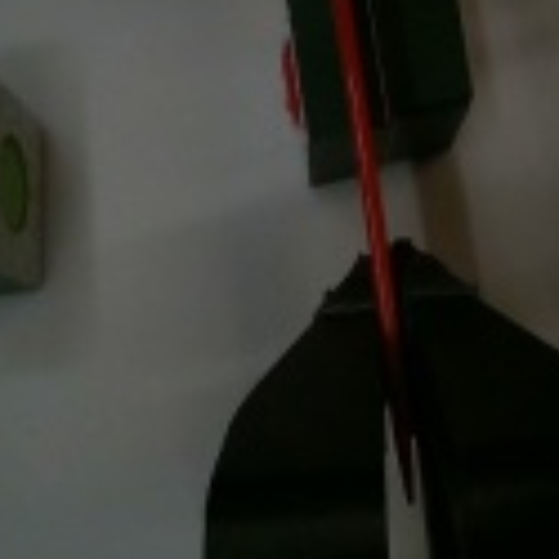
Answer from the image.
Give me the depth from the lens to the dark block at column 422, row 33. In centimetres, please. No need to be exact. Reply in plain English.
The dark block at column 422, row 33 sits 14 centimeters from the camera.
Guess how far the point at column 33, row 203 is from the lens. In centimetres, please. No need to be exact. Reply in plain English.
The point at column 33, row 203 appears at a camera distance of 18 centimeters.
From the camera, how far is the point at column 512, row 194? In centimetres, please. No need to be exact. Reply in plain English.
The camera is separated from the point at column 512, row 194 by 17 centimeters.
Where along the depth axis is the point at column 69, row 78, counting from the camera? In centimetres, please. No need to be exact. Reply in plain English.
The point at column 69, row 78 sits 19 centimeters from the camera.
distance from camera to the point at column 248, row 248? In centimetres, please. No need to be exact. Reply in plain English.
Looking through the camera, the point at column 248, row 248 is about 18 centimeters away.
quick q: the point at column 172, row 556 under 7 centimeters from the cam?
No.
